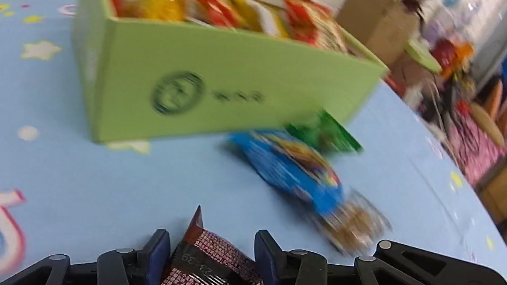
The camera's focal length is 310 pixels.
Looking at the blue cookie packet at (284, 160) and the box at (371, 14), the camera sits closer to the blue cookie packet.
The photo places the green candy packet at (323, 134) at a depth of 26 centimetres.
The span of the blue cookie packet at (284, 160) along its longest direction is 10 centimetres.
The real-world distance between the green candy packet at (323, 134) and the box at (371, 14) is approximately 77 centimetres.
